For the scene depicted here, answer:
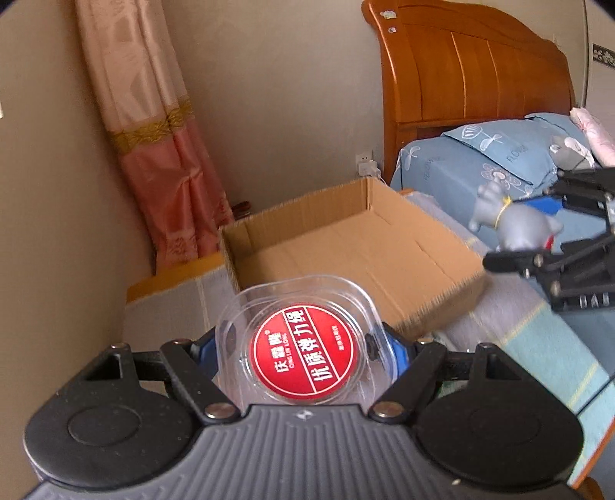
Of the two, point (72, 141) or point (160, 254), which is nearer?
point (72, 141)

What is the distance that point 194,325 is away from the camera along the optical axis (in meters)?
0.35

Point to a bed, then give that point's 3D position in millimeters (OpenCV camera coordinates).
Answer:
(481,162), at (609, -332, 812)

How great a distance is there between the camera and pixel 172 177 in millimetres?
656

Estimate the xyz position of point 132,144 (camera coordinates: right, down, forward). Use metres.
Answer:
(-0.404, -0.266, 0.544)

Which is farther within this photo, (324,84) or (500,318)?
(324,84)

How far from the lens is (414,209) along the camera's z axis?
36.0cm

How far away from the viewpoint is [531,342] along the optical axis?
25.8cm

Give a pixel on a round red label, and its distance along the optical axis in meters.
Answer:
[304, 352], 0.118 meters

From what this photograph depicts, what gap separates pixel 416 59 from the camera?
0.80 metres

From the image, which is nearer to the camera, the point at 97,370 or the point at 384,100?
the point at 97,370

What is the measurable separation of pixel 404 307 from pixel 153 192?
0.66 meters

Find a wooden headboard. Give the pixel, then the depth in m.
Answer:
(473, 65), 0.856 m

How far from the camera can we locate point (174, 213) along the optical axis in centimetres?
70.7

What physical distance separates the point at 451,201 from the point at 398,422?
0.88m

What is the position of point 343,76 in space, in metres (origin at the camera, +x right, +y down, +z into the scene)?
(0.148, -0.693, 0.928)

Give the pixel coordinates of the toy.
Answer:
(523,227)

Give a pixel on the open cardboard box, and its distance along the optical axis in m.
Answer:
(346, 246), 0.409 m

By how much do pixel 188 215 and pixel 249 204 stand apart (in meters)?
0.41

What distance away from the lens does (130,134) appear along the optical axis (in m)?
0.53

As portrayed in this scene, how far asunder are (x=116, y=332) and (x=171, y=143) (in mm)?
442

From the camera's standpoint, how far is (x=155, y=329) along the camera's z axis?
346 mm

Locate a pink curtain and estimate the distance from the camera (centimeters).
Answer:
[162,146], 58.0 centimeters
